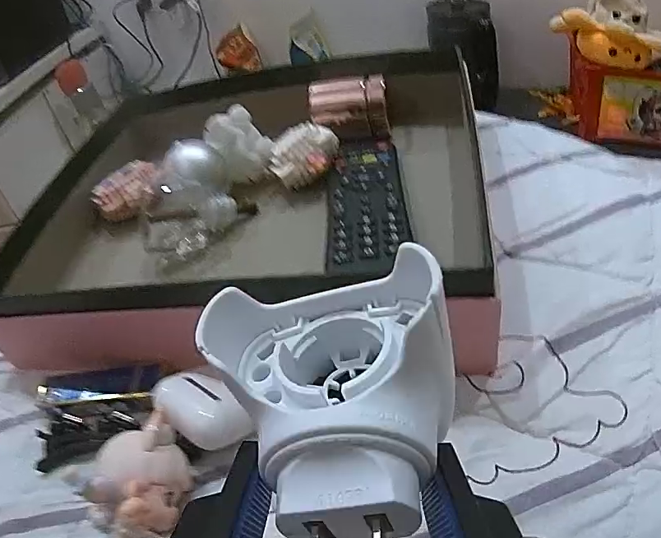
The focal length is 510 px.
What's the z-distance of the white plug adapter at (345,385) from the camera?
102 mm
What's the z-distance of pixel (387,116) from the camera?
339 mm
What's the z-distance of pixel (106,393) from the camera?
226 mm
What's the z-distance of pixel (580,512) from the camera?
151 mm
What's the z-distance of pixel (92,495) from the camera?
161 mm
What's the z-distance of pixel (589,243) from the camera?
245 mm
